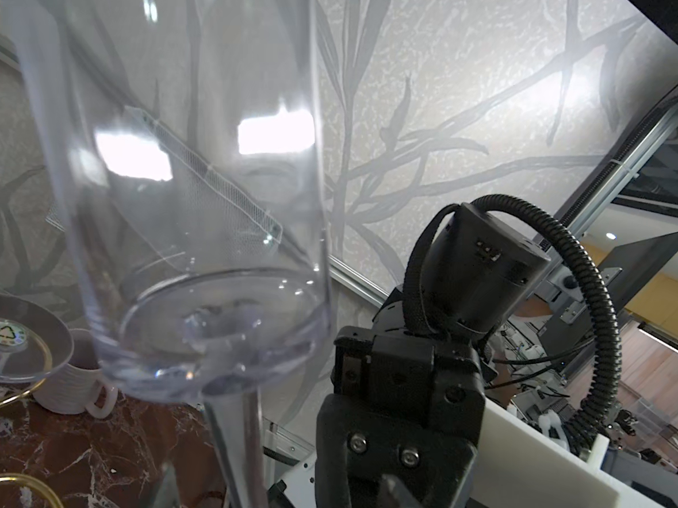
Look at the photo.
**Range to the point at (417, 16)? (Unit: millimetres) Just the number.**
665

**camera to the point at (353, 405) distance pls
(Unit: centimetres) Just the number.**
17.8

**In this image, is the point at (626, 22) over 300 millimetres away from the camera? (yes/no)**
Yes

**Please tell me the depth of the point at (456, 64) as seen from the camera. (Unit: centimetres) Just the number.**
69.1

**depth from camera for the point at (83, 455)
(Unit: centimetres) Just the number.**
49.5

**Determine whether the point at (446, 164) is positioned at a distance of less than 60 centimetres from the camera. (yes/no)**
No

